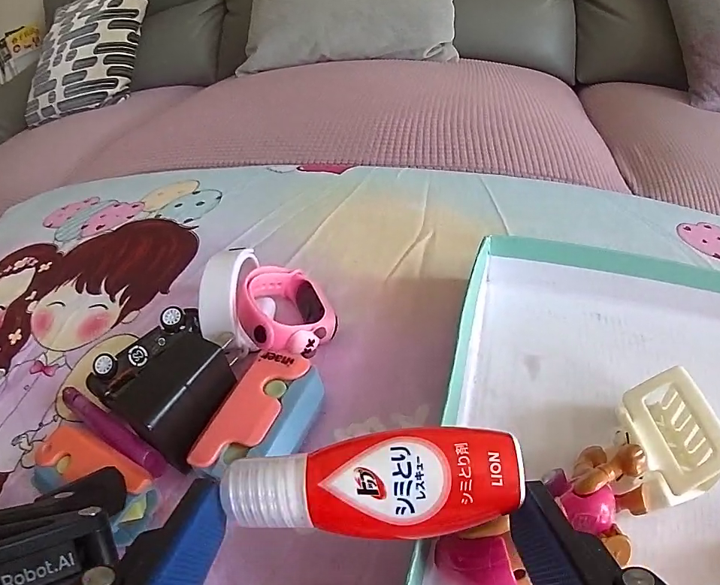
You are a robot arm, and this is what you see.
How far from the point at (301, 146) is the point at (434, 420)?
(A) 84 mm (B) 365 mm (C) 175 mm (D) 764 mm
=> B
Not the pixel distance, the real one: how far is the point at (307, 251) from the point at (252, 553)?
(A) 192 mm (B) 115 mm (C) 320 mm
=> A
Report the depth value at the point at (434, 420).
(A) 366 mm (B) 197 mm (C) 106 mm
=> B
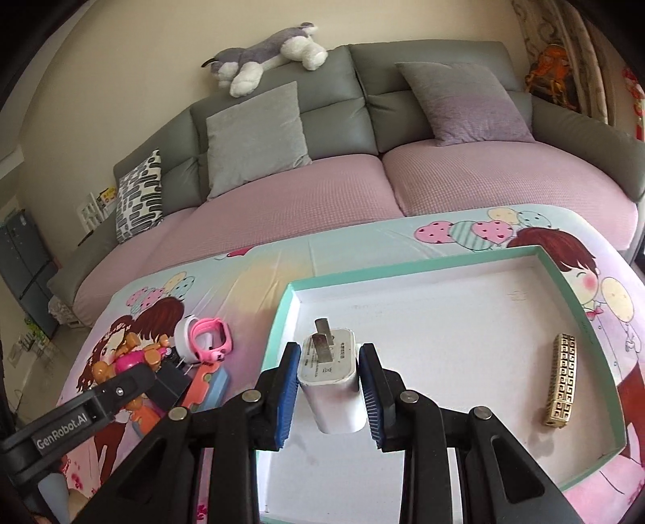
How far from the point at (394, 447) is the point at (301, 332)?
(A) 378 mm (B) 191 mm
=> B
Not the pixel distance, the real one: how far is the point at (450, 329) from the point at (357, 337)?
(A) 392 mm (B) 86 mm (C) 836 mm (D) 184 mm
=> B
Report the depth value at the point at (225, 373).
(A) 97 mm (B) 150 mm (C) 230 mm
=> C
